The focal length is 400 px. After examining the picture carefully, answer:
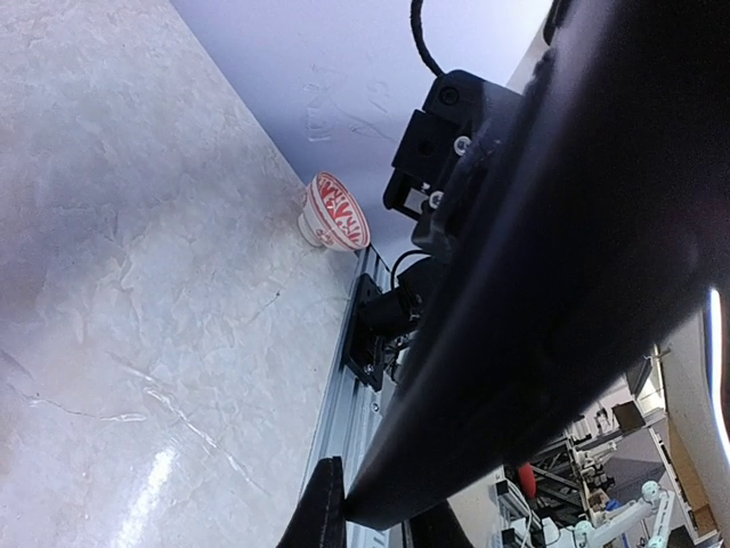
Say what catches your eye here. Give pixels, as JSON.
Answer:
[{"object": "case", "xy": [570, 263]}]

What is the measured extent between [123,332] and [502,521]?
738 millimetres

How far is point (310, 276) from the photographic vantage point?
18.91 inches

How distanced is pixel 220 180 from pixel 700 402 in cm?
537.8

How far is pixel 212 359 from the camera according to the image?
0.285m

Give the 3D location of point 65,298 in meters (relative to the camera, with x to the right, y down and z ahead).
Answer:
(-0.180, 0.014, 0.195)

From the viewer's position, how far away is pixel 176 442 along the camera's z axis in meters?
0.221

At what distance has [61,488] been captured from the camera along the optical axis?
0.141 metres

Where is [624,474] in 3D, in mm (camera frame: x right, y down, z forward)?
(2226, 1720, 2684)

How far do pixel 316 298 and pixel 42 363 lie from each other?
0.325 metres

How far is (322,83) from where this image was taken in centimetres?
58.8

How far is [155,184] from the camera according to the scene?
31.1 centimetres

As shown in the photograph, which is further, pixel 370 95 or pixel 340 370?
pixel 370 95

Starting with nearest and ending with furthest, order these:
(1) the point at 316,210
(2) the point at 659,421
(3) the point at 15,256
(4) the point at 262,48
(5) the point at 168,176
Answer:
(3) the point at 15,256 < (5) the point at 168,176 < (1) the point at 316,210 < (4) the point at 262,48 < (2) the point at 659,421

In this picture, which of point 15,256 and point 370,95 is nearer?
point 15,256

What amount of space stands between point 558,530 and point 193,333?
36.81 inches

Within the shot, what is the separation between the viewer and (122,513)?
163 mm

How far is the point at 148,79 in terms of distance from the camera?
356 millimetres
